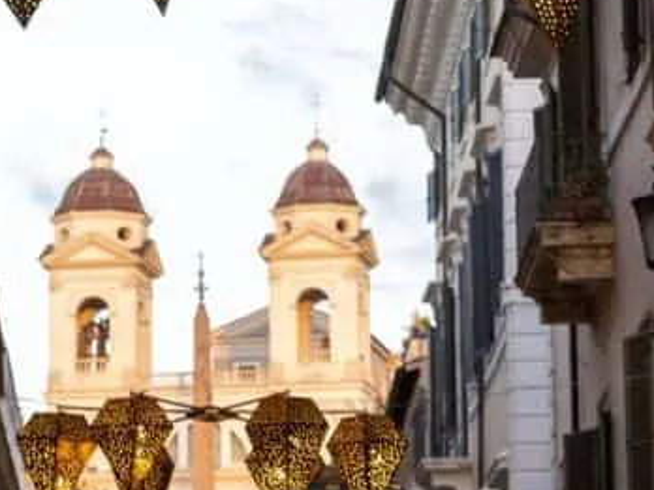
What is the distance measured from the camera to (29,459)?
109ft

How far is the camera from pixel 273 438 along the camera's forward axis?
31.1m

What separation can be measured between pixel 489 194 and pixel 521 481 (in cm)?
373

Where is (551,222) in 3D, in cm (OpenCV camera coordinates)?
(174, -18, 3323)

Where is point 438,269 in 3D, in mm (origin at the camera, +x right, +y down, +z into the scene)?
(1447, 316, 55334)

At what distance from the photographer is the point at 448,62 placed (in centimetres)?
5221

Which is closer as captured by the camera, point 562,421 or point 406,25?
point 562,421

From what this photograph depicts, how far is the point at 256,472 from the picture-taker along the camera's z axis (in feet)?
102

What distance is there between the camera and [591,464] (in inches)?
1358

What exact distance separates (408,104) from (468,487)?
30.2 ft

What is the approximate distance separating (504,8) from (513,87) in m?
2.39

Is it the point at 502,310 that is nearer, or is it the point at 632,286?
the point at 632,286

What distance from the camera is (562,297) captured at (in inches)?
1352

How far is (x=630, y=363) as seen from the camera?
3011 centimetres

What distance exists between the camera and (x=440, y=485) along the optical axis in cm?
4876

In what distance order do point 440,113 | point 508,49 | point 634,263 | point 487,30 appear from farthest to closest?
point 440,113, point 487,30, point 508,49, point 634,263

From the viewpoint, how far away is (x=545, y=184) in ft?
114

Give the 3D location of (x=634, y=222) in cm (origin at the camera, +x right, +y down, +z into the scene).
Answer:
(230, -17, 3203)

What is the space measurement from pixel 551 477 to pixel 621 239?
8.74m

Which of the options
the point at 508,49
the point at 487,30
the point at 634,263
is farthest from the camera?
the point at 487,30

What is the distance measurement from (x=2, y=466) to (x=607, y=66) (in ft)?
123

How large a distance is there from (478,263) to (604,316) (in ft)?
38.3

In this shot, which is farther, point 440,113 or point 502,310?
point 440,113
